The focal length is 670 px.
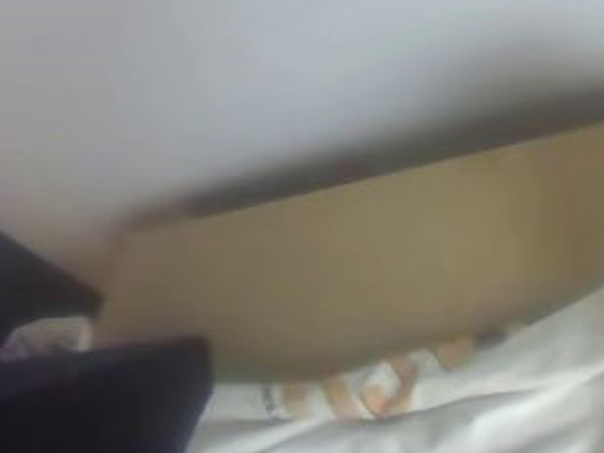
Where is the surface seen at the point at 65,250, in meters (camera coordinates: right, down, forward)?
(-0.603, 0.067, 1.633)

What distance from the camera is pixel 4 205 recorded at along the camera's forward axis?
1520 millimetres

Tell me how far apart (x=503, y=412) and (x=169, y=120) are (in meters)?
0.648

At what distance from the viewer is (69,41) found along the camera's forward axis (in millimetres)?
833

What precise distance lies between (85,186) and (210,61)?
55.4cm

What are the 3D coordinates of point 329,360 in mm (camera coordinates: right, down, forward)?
(22, 116, 574)

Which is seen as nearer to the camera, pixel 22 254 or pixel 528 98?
pixel 528 98

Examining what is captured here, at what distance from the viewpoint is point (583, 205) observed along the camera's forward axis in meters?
0.467

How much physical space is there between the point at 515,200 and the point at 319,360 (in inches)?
8.53

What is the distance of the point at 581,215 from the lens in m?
0.465

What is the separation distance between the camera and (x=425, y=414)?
1.480 feet

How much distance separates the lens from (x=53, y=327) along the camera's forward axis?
1035mm

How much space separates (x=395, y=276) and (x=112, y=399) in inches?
19.60

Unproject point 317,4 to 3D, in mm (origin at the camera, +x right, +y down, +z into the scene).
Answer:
(11, -218, 638)

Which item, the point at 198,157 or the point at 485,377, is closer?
the point at 485,377

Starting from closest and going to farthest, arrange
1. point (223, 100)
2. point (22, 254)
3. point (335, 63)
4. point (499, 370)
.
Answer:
point (499, 370) < point (335, 63) < point (223, 100) < point (22, 254)

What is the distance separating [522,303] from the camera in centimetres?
46.3

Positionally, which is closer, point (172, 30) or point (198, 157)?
point (172, 30)

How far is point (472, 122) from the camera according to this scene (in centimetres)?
71.8

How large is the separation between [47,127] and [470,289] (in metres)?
0.823

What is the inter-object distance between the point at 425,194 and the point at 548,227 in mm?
140

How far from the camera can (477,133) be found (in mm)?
732

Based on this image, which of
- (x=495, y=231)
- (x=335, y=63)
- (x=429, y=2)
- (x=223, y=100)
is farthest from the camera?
(x=223, y=100)
